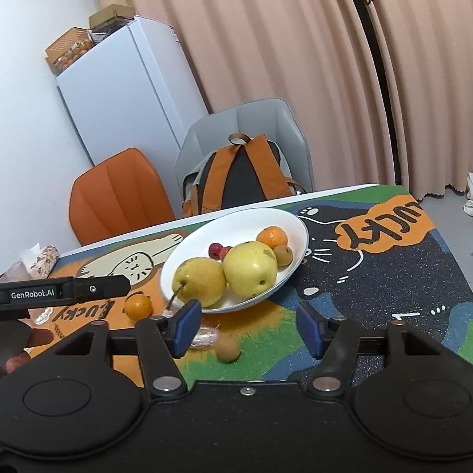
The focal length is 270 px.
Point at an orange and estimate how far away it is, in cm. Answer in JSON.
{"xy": [273, 235], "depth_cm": 35.8}
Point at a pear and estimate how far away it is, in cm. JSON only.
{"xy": [202, 278], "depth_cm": 29.0}
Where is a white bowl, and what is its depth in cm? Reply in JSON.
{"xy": [234, 229], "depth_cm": 43.6}
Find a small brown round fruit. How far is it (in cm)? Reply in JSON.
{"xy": [226, 347], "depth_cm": 25.9}
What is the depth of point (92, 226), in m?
1.11
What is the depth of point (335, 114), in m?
1.35
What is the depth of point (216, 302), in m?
0.33
